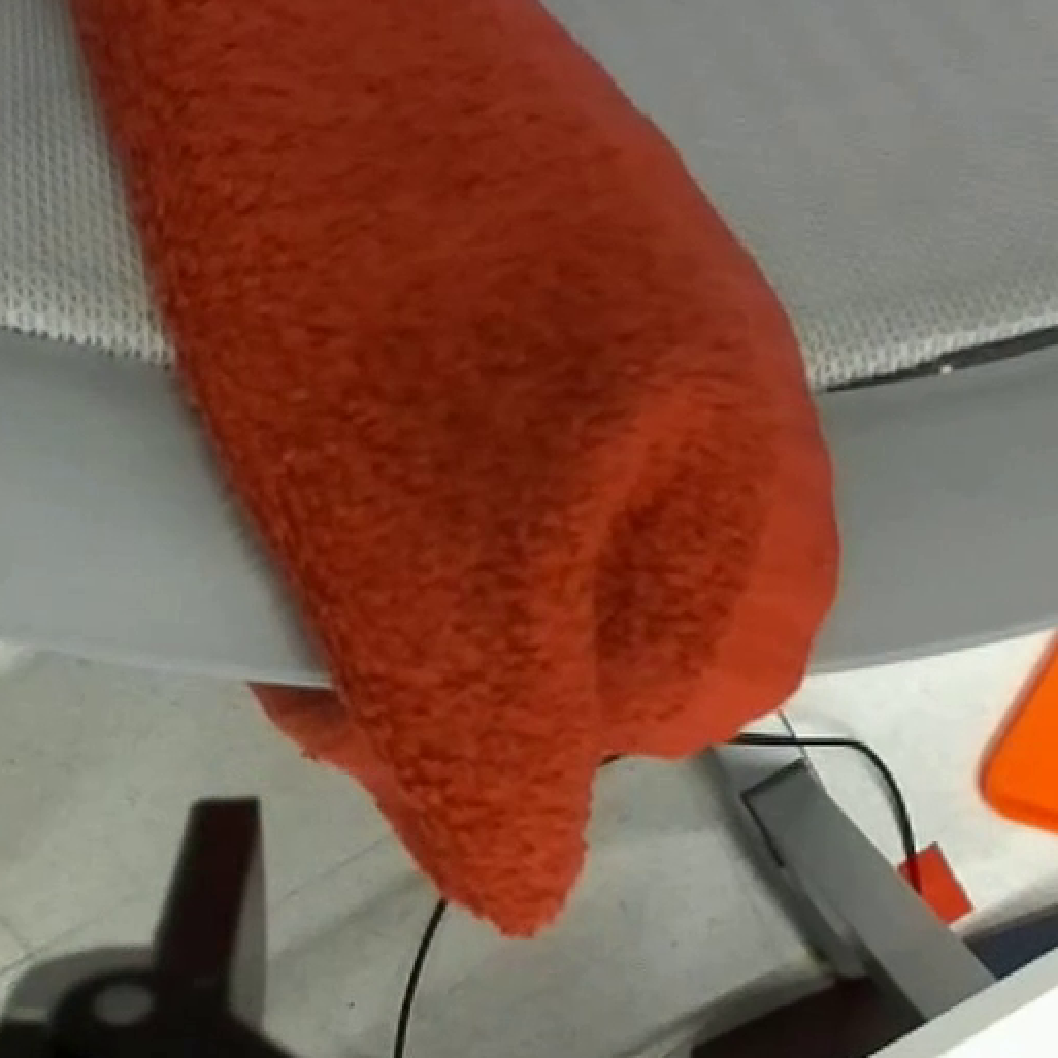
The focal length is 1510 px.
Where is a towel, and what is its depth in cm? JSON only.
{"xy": [483, 339], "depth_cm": 22.6}
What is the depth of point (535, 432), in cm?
21.9
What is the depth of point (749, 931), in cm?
144.6
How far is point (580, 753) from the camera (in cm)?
22.4
